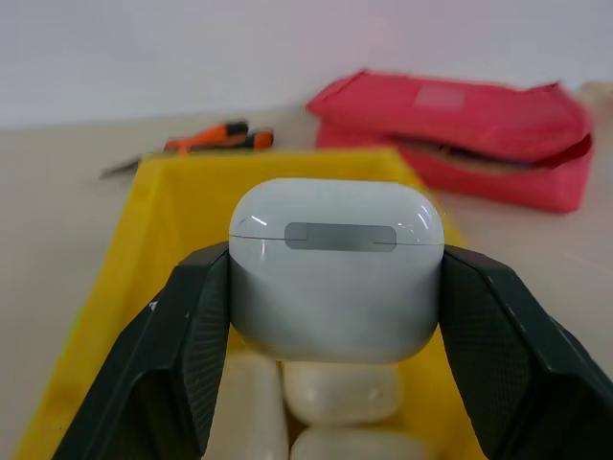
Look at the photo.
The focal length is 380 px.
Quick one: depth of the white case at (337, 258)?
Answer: 8.5 cm
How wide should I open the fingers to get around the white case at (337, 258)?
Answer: 4.9 cm
